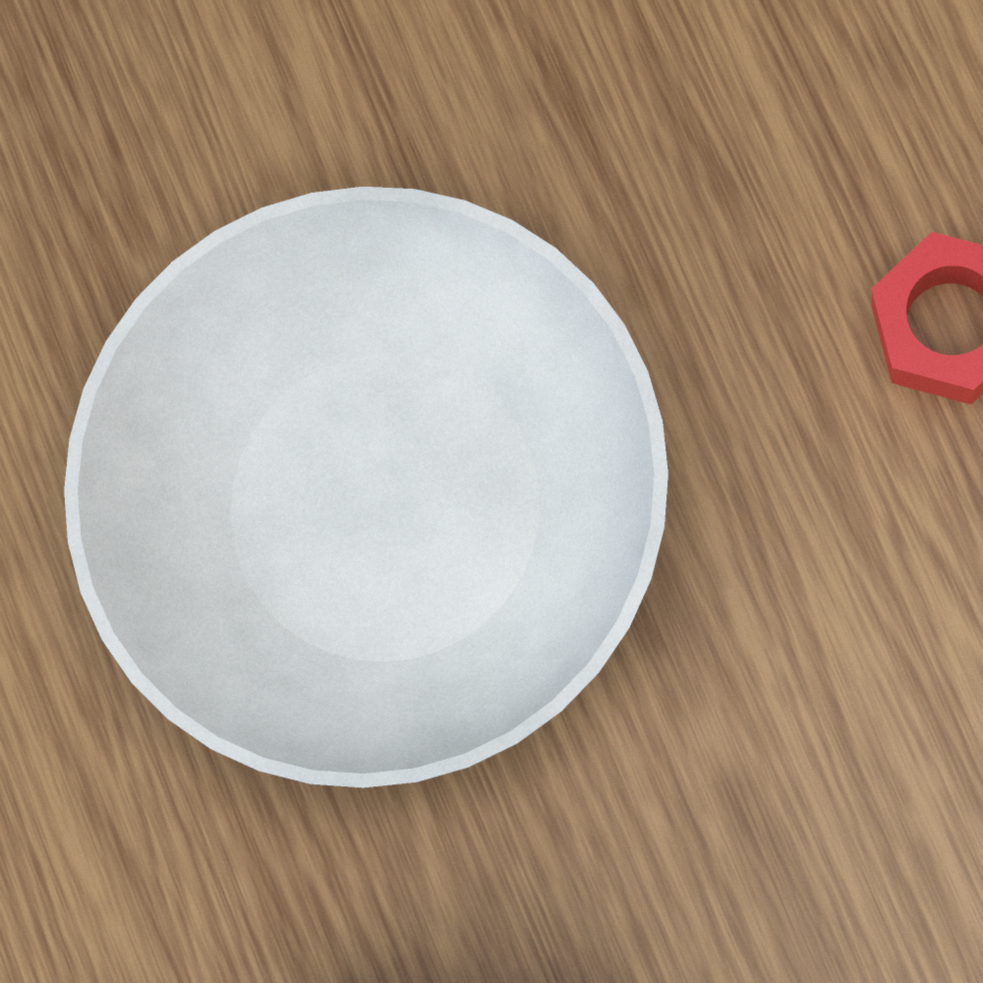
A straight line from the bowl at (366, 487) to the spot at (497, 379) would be 39 mm long.
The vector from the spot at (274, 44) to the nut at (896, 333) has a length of 164 mm.
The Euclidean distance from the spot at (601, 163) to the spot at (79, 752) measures 181 mm.
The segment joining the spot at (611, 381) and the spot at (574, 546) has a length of 38 mm.
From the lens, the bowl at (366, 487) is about 734 mm away.
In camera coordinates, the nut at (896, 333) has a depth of 713 mm.
